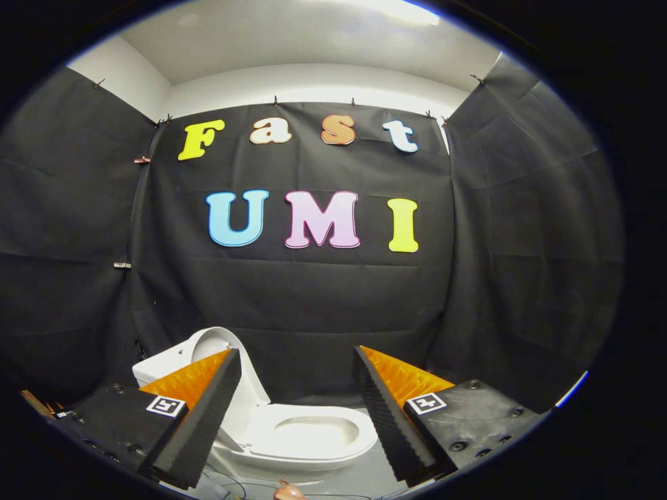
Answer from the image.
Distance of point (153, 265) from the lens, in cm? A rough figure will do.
Roughly 90 cm.
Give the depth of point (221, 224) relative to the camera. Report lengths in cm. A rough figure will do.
99 cm from the camera.
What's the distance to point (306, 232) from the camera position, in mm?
1031 mm or so.
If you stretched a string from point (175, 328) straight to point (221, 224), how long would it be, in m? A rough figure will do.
About 0.66 m apart.
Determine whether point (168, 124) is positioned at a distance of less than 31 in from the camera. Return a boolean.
False
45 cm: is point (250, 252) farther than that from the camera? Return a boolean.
True
